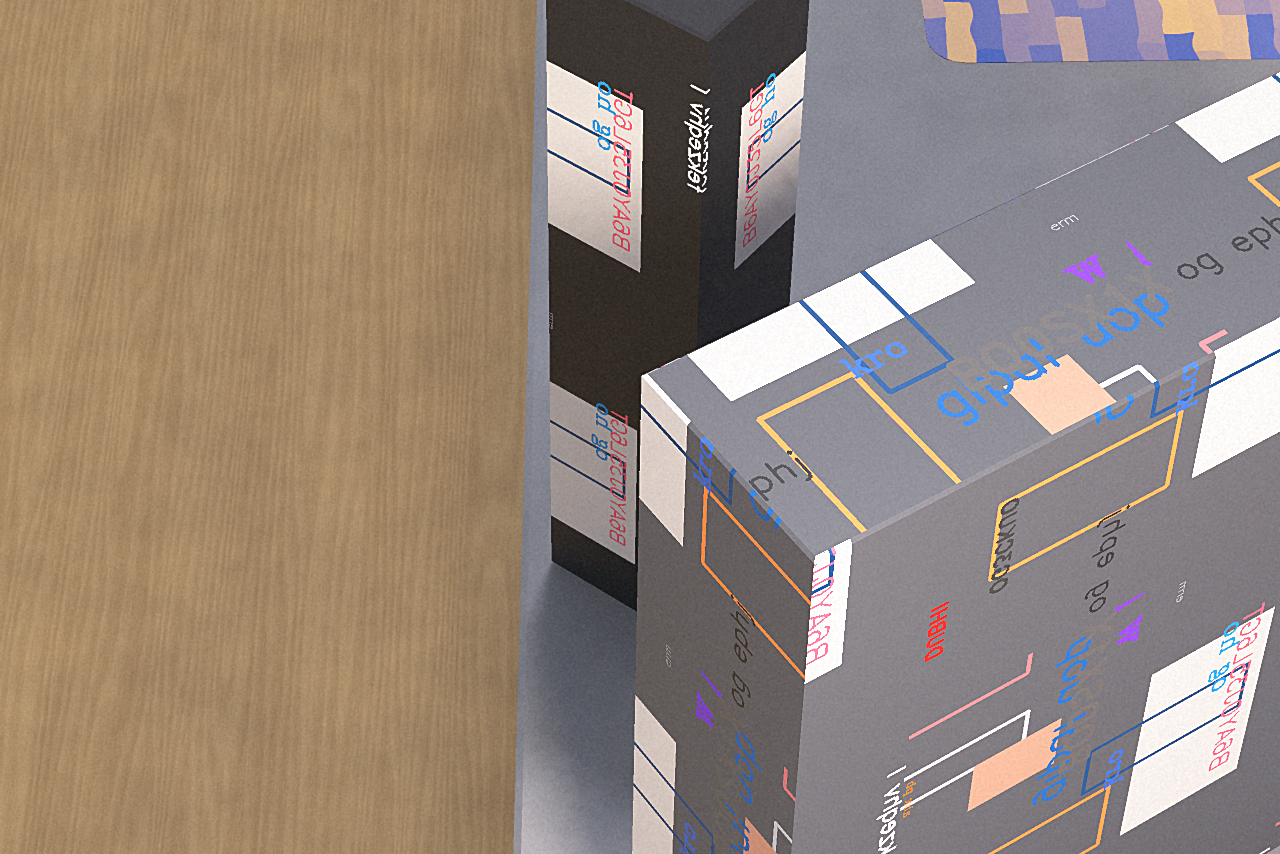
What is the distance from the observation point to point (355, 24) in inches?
97.71

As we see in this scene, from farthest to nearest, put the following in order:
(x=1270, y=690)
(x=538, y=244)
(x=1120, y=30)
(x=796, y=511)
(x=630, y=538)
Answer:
(x=1120, y=30)
(x=538, y=244)
(x=630, y=538)
(x=1270, y=690)
(x=796, y=511)

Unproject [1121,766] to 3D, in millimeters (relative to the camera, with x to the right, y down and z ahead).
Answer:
(108, 76, 749)

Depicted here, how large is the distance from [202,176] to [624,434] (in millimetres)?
1576

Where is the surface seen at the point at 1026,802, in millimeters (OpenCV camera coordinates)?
(85, 82, 733)

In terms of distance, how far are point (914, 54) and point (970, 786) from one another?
373 millimetres

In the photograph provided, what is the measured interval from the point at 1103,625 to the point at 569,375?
0.183 metres

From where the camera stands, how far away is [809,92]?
40.15 inches

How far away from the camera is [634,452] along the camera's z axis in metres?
0.835

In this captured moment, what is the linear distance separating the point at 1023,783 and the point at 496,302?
5.183 ft

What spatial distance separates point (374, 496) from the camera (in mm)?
2166

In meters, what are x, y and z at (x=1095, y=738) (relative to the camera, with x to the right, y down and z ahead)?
(0.100, 0.068, 0.733)

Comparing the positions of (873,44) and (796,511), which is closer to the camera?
(796,511)

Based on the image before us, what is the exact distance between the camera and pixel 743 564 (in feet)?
2.118

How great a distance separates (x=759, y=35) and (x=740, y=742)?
0.162 metres

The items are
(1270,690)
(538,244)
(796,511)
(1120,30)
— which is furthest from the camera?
(1120,30)

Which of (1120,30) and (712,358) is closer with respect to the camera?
(712,358)

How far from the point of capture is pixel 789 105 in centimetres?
77.2

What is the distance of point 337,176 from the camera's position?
2370 mm

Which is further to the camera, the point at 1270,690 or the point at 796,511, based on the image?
the point at 1270,690

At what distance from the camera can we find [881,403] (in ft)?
2.115

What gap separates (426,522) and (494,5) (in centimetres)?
51.2

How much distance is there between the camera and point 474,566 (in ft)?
6.978
